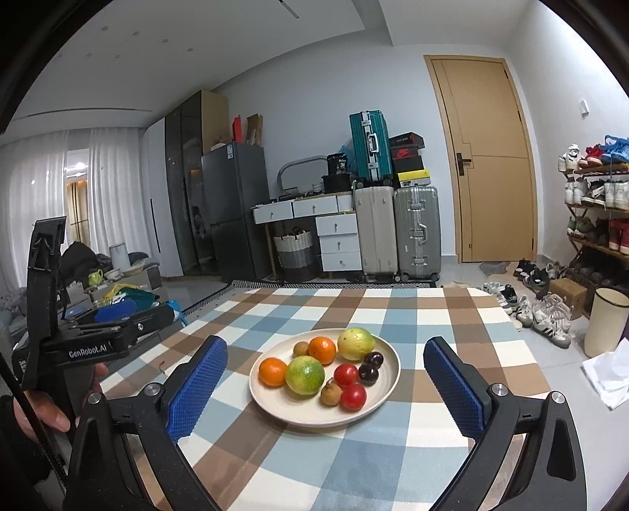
- Is the wooden door near (488, 165) located more distant from the camera compared to the surface at (442, 436)?
- Yes.
- Could you tell me how far apart the checked tablecloth near (393, 314) and the wooden door near (488, 165) really are?
- Straight line: 2.19 m.
- What is the depth separation between the checked tablecloth near (393, 314) and the surface at (440, 180), the farther of the two?
- Something like 1.51 m.
